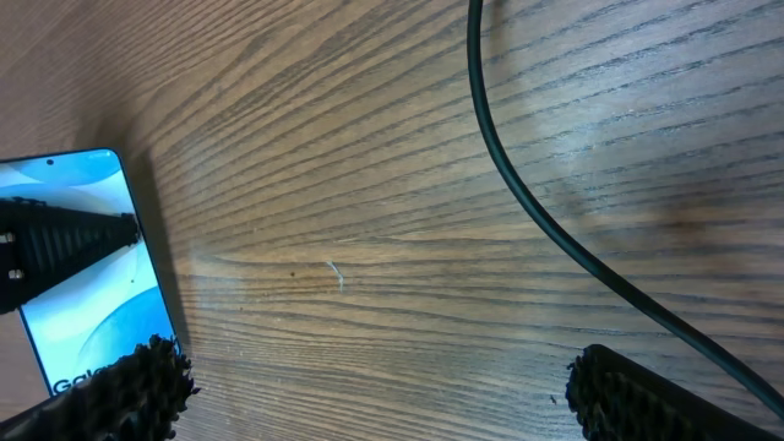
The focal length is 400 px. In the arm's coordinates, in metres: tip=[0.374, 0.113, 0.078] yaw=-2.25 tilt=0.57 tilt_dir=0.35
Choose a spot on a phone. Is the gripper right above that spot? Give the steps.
Phone: pixel (99, 314)
Going straight down, the gripper lands at: (487, 275)
Error right in the image ≈ -0.239 m
Error up in the image ≈ -0.050 m
Image right, in the arm's axes = (cos(yaw), sin(yaw)) = (cos(-2.25), sin(-2.25)) = (-0.628, -0.778)
Image up, in the arm's axes = (-sin(yaw), cos(yaw)) = (0.778, -0.628)
Move = error right × image right + error up × image up = -0.239 × (-0.628, -0.778) + (-0.050) × (0.778, -0.628) = (0.111, 0.217) m
New position = tip + move = (0.374, 0.113) + (0.111, 0.217) = (0.485, 0.330) m
Distance to move = √(0.111² + 0.217²) = 0.244 m
Lined up (within 0.02 m)? 0.244 ≥ 0.02, so no
